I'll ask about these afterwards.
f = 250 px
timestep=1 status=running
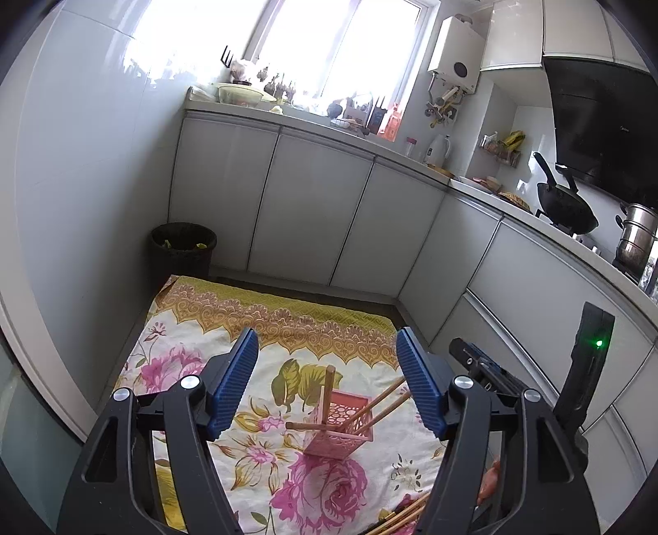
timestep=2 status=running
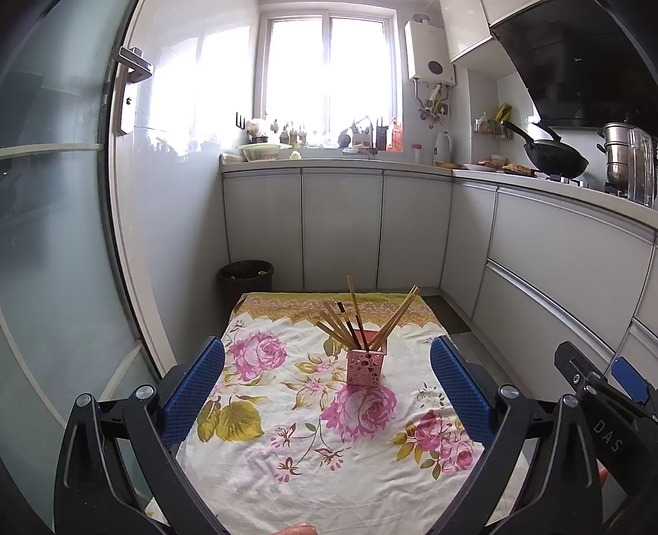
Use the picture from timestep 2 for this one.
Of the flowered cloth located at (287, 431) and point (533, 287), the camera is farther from point (533, 287).
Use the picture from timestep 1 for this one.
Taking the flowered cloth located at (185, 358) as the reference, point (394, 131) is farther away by 41.3 in.
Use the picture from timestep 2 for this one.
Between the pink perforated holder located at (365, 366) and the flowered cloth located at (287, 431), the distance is 7.8 in.
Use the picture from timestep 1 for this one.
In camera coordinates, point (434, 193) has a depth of 43.2 in.
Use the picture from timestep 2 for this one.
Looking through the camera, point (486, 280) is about 38.4 in away.
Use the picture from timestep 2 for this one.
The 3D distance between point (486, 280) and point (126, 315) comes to 48.9 in.
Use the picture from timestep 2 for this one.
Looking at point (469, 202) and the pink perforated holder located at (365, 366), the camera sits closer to the pink perforated holder located at (365, 366).
